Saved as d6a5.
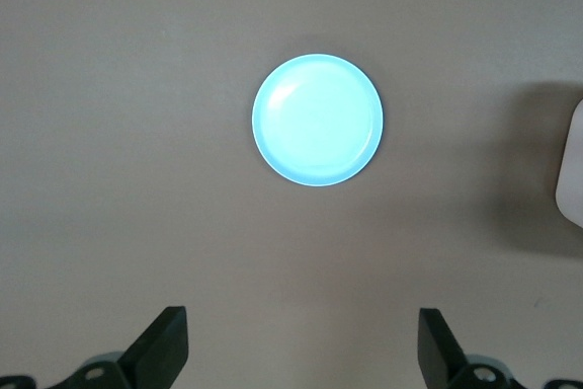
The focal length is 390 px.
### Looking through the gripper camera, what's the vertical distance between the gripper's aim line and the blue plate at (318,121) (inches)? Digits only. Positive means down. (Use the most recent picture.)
-4.5

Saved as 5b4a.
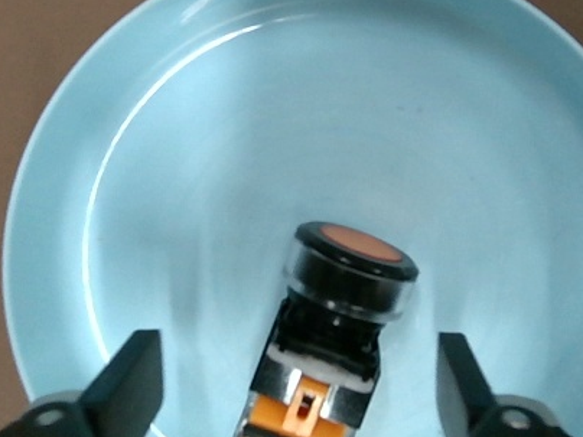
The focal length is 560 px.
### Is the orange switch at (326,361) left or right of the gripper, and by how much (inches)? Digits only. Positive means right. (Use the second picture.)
+0.3

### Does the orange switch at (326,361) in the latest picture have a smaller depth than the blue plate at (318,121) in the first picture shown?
Yep

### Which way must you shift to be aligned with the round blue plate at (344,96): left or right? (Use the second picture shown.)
right

